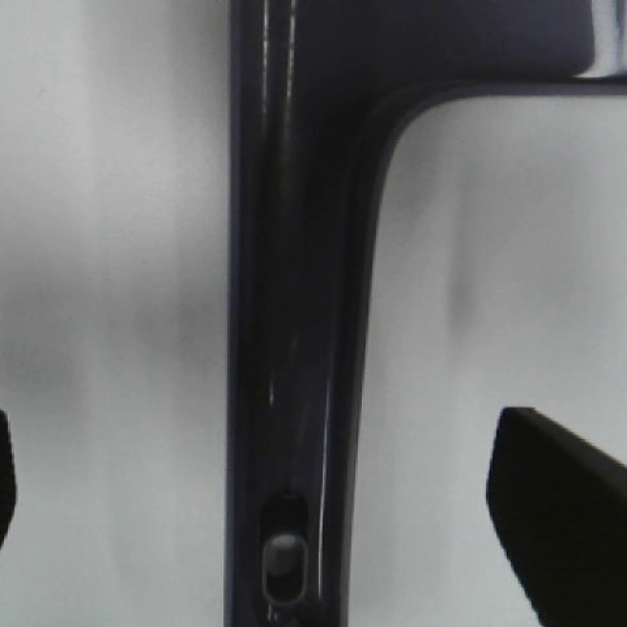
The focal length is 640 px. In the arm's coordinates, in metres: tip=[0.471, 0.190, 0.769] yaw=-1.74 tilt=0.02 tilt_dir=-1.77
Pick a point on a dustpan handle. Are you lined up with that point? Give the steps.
Dustpan handle: at (288, 328)
Spot straight below the gripper: (247, 353)
Gap right in the image ≈ 0.010 m
Gap up in the image ≈ 0.007 m
Image right, in the arm's axes = (cos(yaw), sin(yaw)) = (cos(-1.74), sin(-1.74)) = (-0.168, -0.986)
Image up, in the arm's axes = (-sin(yaw), cos(yaw)) = (0.986, -0.168)
Move = gap right · image right + gap up · image up = 0.010 · (-0.168, -0.986) + 0.007 · (0.986, -0.168) = (0.005, -0.011) m
New position = tip + move = (0.471, 0.190) + (0.005, -0.011) = (0.476, 0.179) m
Distance to move = √(0.005² + (-0.011)²) = 0.012 m
Lined up (within 0.02 m)? 0.012 < 0.02, so yes
